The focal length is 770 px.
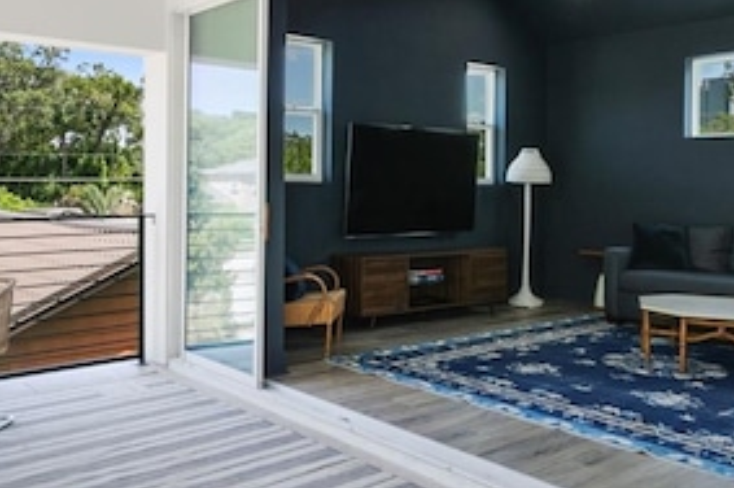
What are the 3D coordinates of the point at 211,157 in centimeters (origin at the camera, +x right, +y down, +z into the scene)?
(-101, -56, 482)

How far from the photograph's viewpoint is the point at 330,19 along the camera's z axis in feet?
20.4

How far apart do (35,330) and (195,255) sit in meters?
3.87

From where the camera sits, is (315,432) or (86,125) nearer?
(315,432)

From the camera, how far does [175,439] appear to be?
3647mm

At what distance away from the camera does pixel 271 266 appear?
471 cm

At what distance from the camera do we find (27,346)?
26.0 ft

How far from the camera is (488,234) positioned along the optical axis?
25.8 feet

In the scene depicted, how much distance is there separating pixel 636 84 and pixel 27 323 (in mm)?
6473

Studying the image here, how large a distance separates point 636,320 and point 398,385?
9.71 feet

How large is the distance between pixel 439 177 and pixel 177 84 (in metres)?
2.83

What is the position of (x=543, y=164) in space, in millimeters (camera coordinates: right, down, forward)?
(1669, -789, 7682)

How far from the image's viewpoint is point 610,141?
802cm

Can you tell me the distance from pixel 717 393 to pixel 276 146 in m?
2.93

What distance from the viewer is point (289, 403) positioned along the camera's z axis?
14.0ft

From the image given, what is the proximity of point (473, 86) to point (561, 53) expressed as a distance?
4.00ft

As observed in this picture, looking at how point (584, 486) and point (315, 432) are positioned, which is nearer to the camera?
point (584, 486)

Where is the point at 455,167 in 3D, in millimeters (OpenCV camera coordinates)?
(767, -713, 7111)

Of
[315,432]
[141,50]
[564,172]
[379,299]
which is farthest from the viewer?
[564,172]

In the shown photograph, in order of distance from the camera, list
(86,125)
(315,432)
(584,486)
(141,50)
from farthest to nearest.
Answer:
(86,125) > (141,50) > (315,432) > (584,486)

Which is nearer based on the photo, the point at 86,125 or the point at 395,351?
the point at 395,351

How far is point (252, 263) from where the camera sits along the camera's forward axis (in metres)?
4.63

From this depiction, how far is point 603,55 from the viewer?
317 inches
